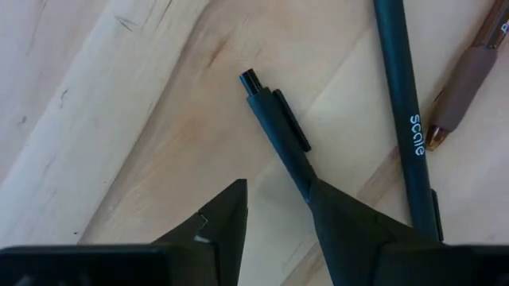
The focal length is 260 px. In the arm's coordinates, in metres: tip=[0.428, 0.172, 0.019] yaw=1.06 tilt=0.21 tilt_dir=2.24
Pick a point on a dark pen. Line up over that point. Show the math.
Dark pen: pixel (277, 130)
Where the gripper would land: (276, 183)
Offset right in the image ≈ -0.001 m
Offset up in the image ≈ 0.026 m
Image right, in the arm's axes = (cos(yaw), sin(yaw)) = (cos(1.06), sin(1.06)) = (0.489, 0.872)
Image up, in the arm's axes = (-sin(yaw), cos(yaw)) = (-0.872, 0.489)
Move = offset right × image right + offset up × image up = -0.001 × (0.489, 0.872) + 0.026 × (-0.872, 0.489) = (-0.023, 0.012) m
Target = tip + move = (0.428, 0.172) + (-0.023, 0.012) = (0.405, 0.184) m
Distance to move = √((-0.023)² + 0.012²) = 0.026 m
Lined up before the move (within 0.02 m)? 0.026 ≥ 0.02, so no
